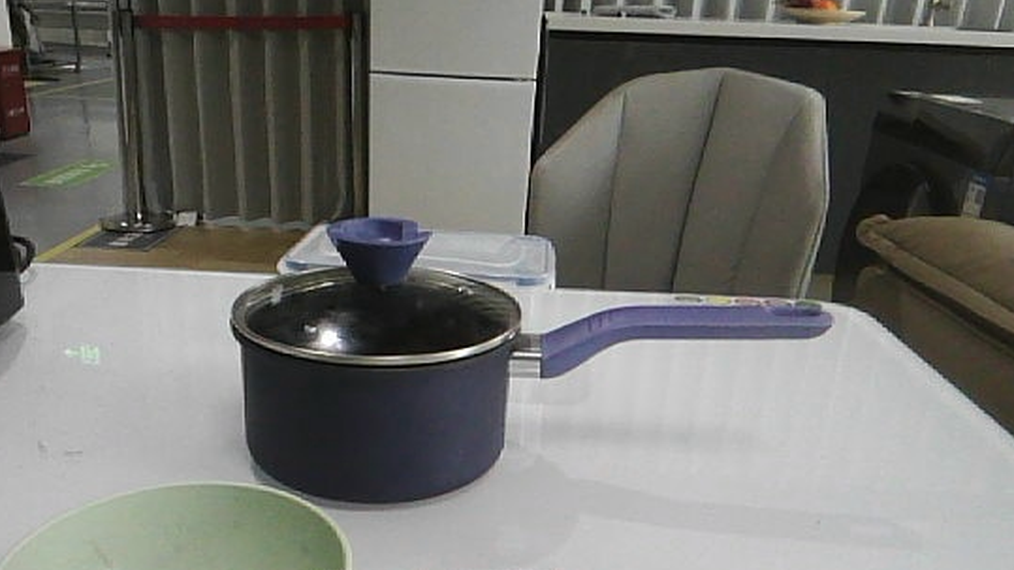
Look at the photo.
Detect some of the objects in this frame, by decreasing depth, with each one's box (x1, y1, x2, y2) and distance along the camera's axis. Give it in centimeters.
1. beige chair: [529, 68, 828, 297], 156.7 cm
2. dark blue saucepan: [231, 269, 832, 502], 49.0 cm

